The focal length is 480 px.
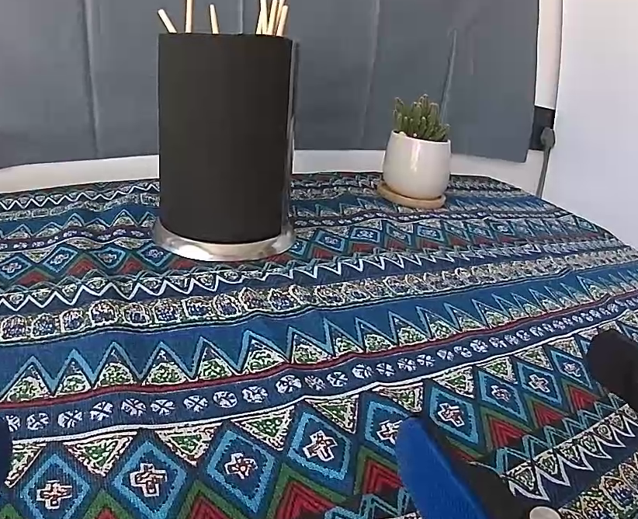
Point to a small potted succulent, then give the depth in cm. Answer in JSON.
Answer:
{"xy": [418, 158], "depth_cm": 51.2}

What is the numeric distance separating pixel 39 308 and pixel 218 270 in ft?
0.40

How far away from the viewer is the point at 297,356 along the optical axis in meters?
0.25

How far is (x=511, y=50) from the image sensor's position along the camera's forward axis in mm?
783

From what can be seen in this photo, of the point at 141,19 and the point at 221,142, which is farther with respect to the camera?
the point at 141,19

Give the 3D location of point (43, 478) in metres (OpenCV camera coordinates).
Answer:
(-0.101, 0.085, 0.146)

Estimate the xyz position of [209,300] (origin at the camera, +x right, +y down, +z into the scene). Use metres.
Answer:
(-0.066, 0.025, 0.286)

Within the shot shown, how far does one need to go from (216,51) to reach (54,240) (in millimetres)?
195

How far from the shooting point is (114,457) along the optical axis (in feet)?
0.54

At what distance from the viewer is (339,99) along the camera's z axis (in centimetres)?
68.1

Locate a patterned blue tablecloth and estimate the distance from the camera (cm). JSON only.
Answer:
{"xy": [126, 336], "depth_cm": 23.8}

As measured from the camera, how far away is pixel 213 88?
301 mm

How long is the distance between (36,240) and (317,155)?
0.45 metres

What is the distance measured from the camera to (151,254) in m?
0.34

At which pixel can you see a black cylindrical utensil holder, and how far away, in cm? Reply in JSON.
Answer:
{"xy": [224, 138], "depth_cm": 31.6}

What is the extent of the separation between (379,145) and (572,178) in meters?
0.44

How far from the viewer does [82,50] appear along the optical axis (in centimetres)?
50.0

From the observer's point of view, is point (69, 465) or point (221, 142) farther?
point (221, 142)

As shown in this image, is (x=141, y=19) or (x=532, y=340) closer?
(x=532, y=340)

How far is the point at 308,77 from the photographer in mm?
646
